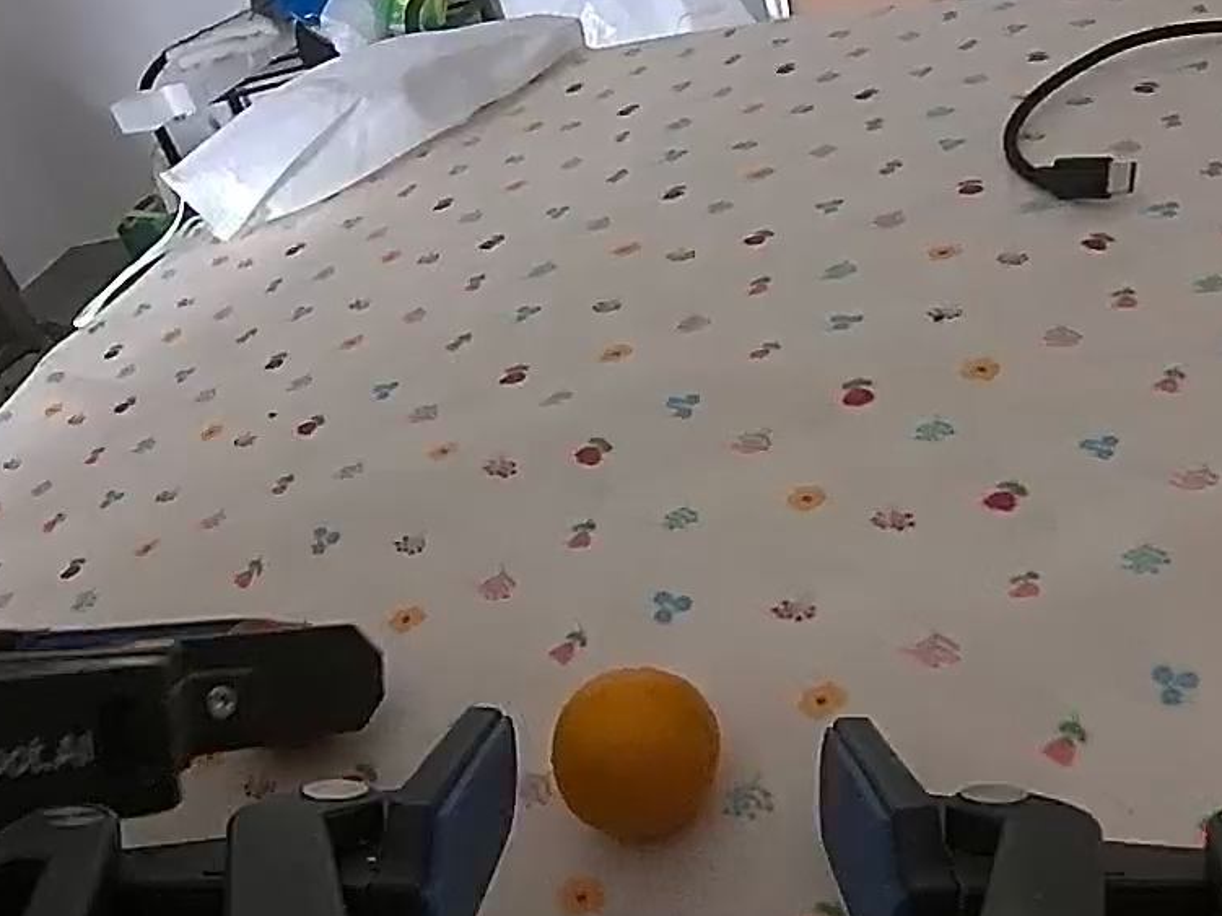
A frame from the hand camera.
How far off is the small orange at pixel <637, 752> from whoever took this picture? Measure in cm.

about 16.7 cm

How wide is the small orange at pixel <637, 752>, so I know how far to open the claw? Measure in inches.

about 1.0 in

